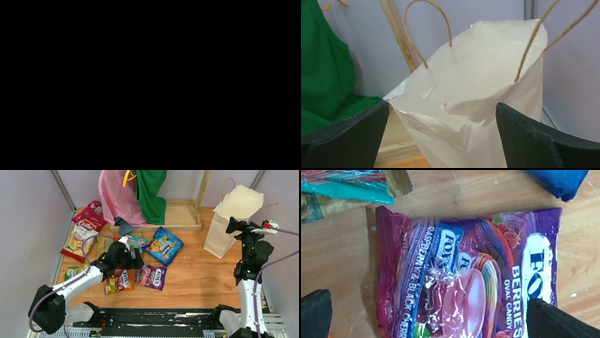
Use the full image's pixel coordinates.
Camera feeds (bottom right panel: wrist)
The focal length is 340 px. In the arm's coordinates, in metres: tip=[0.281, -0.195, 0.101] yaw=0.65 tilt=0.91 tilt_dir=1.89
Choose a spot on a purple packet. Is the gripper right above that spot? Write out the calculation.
Purple packet: at (467, 299)
Going straight down, the gripper lands at: (386, 284)
Offset right in the image: about 0.050 m
Offset up in the image: about -0.009 m
Image right, in the arm's axes = (cos(yaw), sin(yaw)) = (cos(0.65), sin(0.65)) = (0.796, 0.605)
Image up, in the arm's axes = (-sin(yaw), cos(yaw)) = (-0.605, 0.796)
Move = offset right * image right + offset up * image up = 0.050 * (0.796, 0.605) + (-0.009) * (-0.605, 0.796) = (0.045, 0.023) m
New position = tip + move = (0.281, -0.195) + (0.045, 0.023) = (0.326, -0.172) m
Length of the move = sqrt(0.045^2 + 0.023^2) = 0.051 m
Lined up (within 0.02 m)? 0.051 >= 0.02, so no
